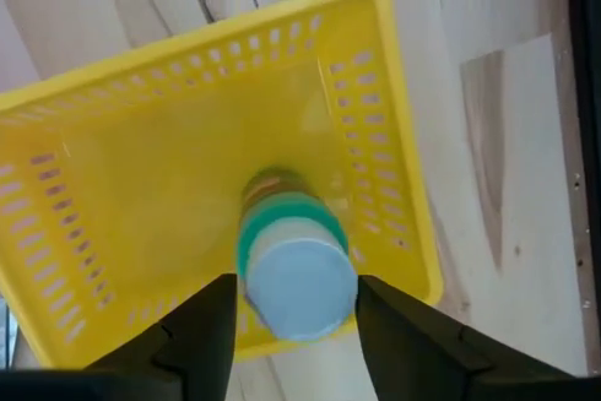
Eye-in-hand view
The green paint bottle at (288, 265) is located 1.7 centimeters from the end effector's fingertips.
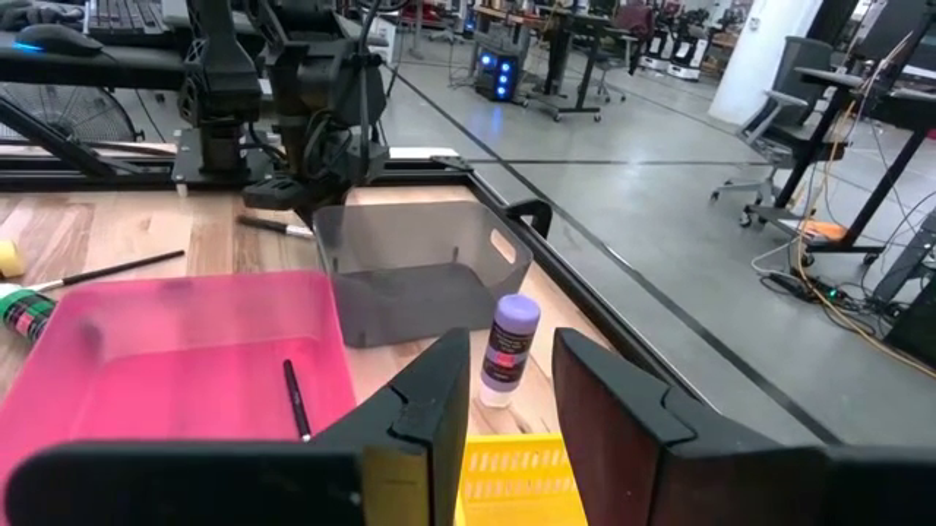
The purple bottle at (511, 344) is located 25.4 centimeters from the end effector's fingertips.
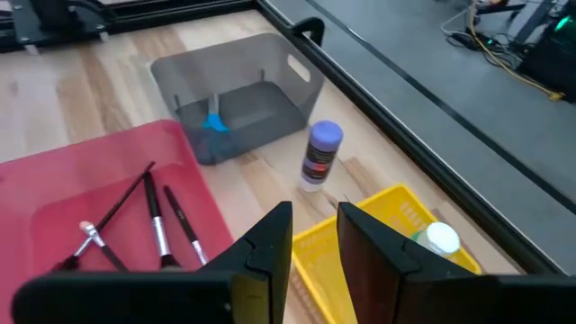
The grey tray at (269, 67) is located 40.5 centimeters from the end effector's fingertips.
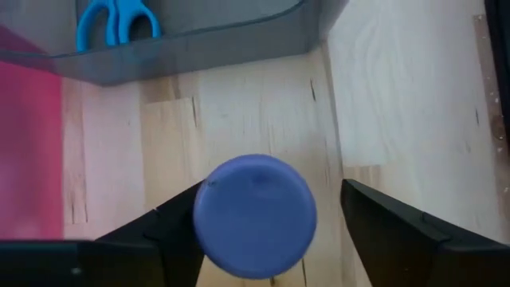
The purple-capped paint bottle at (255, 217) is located 4.2 centimeters from the end effector's fingertips.
